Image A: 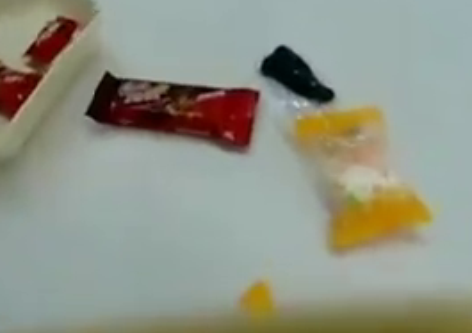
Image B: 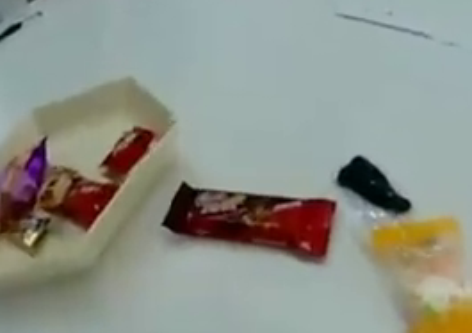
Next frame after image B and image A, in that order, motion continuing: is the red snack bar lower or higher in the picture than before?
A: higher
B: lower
A: higher
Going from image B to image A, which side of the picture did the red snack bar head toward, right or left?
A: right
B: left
B: left
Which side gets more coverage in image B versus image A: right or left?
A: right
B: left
B: left
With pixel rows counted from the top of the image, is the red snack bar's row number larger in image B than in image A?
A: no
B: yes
B: yes
